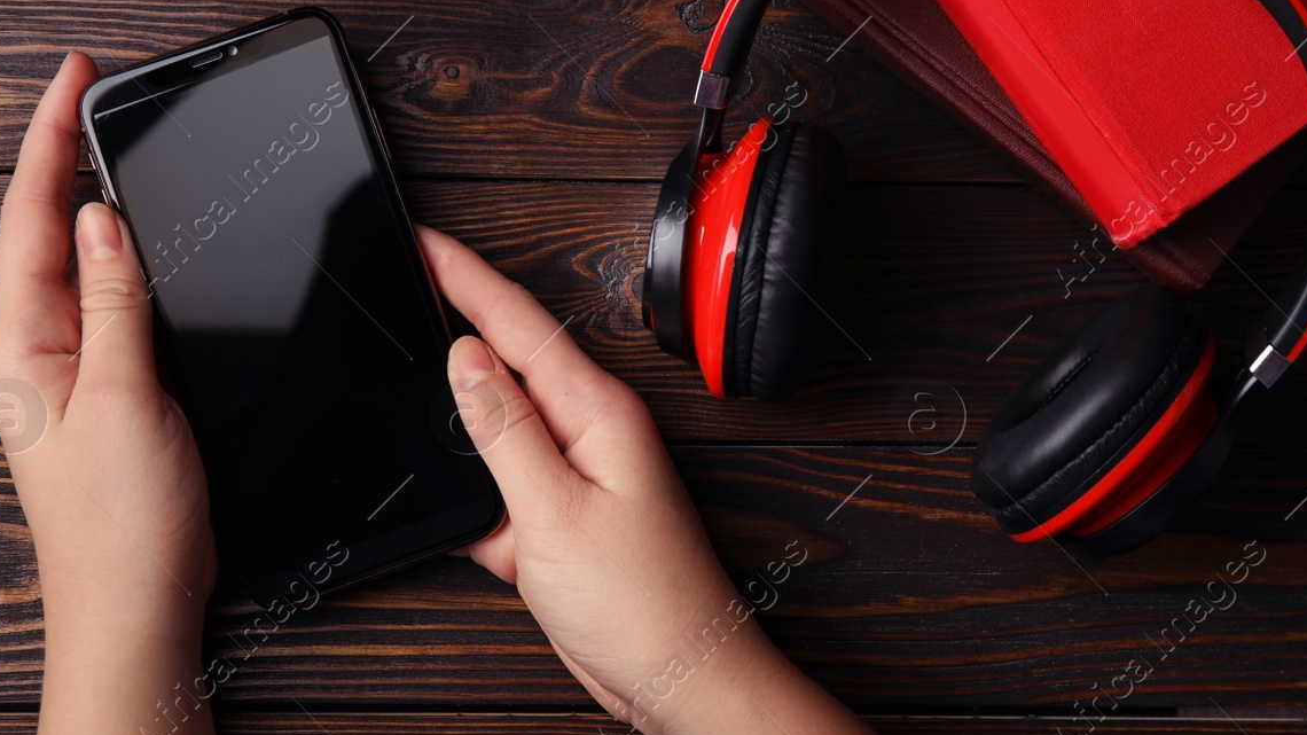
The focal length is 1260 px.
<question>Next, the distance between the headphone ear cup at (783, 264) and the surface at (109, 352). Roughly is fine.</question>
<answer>Approximately 19 cm.</answer>
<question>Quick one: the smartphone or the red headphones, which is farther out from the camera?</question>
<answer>The smartphone.</answer>
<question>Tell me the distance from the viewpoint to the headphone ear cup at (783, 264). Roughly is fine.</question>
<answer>It's 33 cm away.</answer>
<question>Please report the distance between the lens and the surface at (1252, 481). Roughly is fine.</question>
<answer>Around 40 cm.</answer>
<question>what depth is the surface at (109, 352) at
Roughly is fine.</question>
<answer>About 35 cm from the camera.</answer>
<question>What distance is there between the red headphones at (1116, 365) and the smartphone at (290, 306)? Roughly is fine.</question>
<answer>23 cm or so.</answer>
